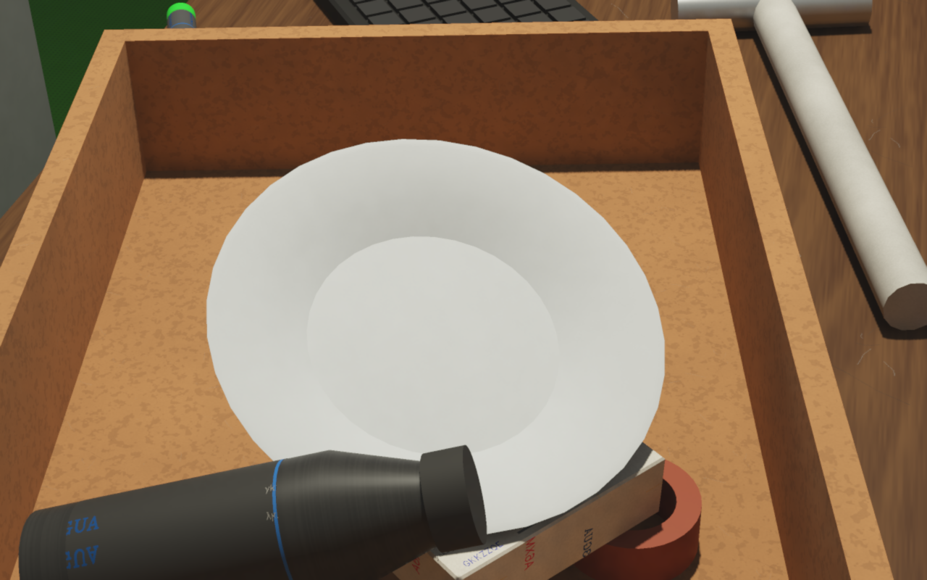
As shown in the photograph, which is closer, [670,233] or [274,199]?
[274,199]

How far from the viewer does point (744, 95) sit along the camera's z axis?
68.5cm

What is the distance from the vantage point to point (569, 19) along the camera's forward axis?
2.890 ft

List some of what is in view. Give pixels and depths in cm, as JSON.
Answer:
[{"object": "bottle", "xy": [266, 522], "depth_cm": 45.4}]

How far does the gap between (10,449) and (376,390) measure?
5.38 inches

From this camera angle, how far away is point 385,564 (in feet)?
1.508

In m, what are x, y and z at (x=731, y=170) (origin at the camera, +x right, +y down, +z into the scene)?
(0.115, -0.051, 0.671)

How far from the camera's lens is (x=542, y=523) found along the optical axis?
0.510 meters

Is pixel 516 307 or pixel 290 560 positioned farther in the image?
pixel 516 307

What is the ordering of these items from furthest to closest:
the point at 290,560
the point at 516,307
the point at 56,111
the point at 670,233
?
the point at 56,111 > the point at 670,233 > the point at 516,307 > the point at 290,560

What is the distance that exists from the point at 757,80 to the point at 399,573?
0.430 meters

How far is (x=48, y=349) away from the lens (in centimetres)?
61.0

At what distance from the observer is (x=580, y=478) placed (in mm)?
518

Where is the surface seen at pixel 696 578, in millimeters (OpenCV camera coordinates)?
(82, 101, 551)

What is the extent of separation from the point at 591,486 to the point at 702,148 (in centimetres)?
29.0

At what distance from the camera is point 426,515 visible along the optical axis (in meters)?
0.456

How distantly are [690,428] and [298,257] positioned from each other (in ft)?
0.570

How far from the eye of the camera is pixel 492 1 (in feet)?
2.958
